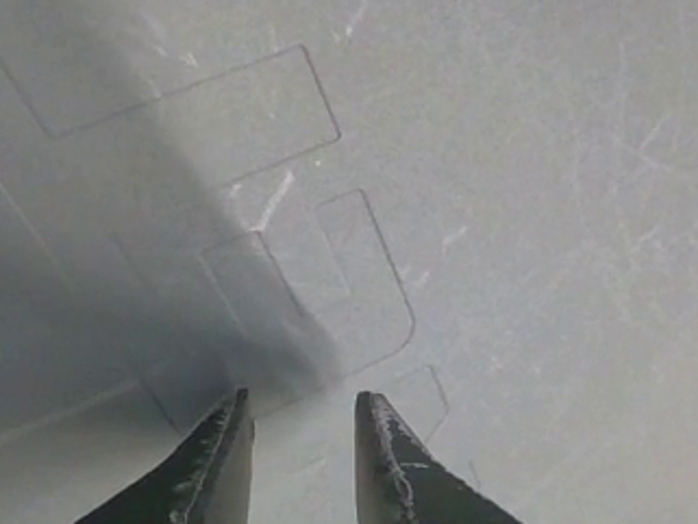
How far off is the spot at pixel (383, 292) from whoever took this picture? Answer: 16.0 cm.
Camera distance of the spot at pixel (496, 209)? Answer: 16.3 cm.
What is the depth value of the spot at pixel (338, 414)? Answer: 16.7 cm.
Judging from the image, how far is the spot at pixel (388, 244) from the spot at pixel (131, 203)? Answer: 4.8 cm.
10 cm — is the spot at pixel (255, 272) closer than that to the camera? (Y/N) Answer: N.
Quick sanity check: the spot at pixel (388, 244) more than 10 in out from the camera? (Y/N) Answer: N.
